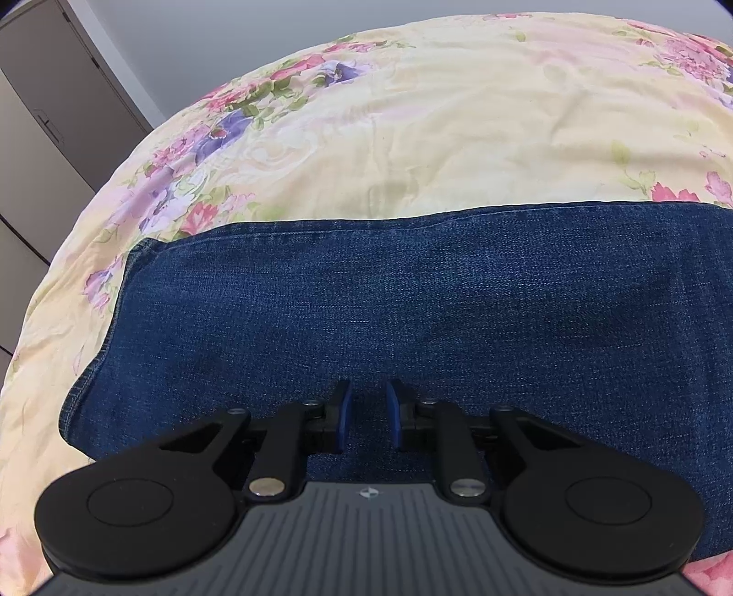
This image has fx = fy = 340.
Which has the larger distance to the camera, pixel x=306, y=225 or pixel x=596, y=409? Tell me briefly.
I think pixel x=306, y=225.
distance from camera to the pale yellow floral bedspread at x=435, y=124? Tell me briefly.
Roughly 247 millimetres.
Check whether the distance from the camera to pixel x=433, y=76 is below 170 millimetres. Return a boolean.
false
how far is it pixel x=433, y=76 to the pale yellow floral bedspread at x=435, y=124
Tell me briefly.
About 116 millimetres.
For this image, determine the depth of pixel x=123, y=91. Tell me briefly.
It's 1607 millimetres away.
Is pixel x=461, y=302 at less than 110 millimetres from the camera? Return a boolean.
false
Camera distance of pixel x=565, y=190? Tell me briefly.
It's 176 millimetres away.
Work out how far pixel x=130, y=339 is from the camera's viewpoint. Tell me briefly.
The depth is 190 millimetres.
